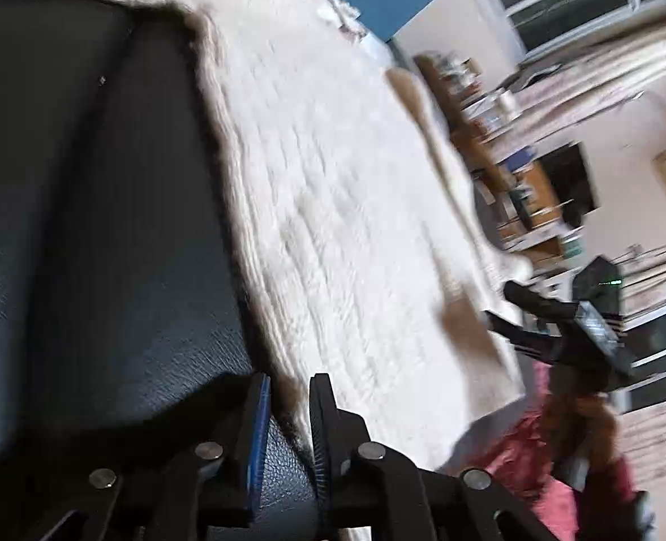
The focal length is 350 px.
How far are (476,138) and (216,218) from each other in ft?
4.066

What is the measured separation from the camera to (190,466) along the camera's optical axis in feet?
0.198

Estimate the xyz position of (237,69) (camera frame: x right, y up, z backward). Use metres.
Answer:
(-0.053, 0.120, -0.175)

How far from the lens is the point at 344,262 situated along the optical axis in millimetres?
178

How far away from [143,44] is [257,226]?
121 millimetres

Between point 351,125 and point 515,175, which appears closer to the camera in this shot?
point 351,125

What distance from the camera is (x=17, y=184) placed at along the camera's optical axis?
0.239ft

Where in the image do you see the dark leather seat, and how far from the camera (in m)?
(14, 205), 0.071 m

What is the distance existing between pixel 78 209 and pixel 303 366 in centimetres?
10.1

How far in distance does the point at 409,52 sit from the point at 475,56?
0.315 metres

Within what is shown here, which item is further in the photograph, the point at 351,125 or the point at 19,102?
the point at 351,125

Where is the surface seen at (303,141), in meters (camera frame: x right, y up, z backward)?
(-0.016, 0.076, -0.194)

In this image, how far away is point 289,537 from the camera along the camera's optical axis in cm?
10.1

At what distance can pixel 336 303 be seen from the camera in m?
0.161

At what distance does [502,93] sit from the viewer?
4.663 ft

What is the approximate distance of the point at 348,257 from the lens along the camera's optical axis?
18.3 cm

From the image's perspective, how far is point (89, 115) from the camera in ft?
0.329

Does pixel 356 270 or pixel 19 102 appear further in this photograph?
pixel 356 270
